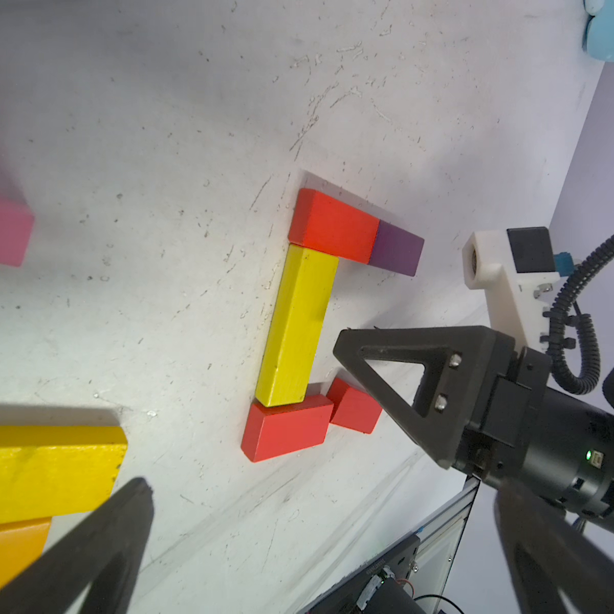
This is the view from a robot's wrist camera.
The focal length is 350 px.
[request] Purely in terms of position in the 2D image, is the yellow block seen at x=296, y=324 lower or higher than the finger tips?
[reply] higher
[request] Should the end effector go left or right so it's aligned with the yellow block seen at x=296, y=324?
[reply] left
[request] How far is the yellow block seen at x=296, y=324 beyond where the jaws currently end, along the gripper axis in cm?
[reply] 11.0
